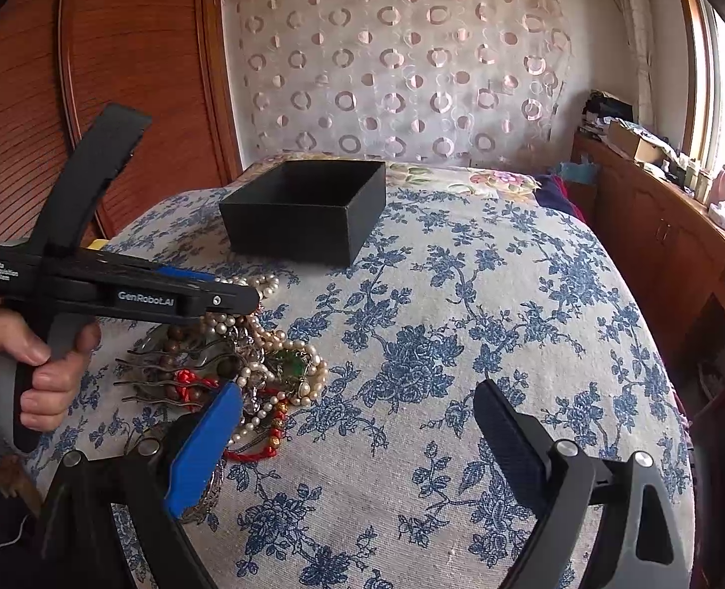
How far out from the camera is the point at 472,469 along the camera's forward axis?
0.425 ft

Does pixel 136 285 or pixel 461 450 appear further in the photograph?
pixel 461 450

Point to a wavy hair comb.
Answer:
[160,369]

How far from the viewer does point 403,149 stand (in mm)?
1978

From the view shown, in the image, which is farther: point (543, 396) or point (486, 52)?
point (486, 52)

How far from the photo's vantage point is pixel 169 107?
85.4cm

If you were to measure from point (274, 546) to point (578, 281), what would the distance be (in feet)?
1.01

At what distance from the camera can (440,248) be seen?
281mm

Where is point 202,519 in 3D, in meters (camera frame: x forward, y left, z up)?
(0.108, 0.080, -0.113)

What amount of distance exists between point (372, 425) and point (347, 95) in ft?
7.11

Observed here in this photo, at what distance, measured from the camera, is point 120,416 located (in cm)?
15.0

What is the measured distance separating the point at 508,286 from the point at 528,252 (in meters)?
0.07

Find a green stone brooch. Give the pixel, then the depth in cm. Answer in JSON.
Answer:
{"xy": [293, 364], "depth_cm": 17.4}

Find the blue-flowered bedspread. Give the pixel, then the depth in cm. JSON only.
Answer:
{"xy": [460, 314], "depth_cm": 21.4}

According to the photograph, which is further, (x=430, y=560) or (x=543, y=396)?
(x=543, y=396)

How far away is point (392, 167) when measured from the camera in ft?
4.26

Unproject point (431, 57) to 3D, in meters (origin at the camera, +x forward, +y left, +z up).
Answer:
(1.499, -0.447, 1.522)

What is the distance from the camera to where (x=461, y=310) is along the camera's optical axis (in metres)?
0.22

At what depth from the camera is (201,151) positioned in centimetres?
111.9

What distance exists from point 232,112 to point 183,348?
244.1 centimetres
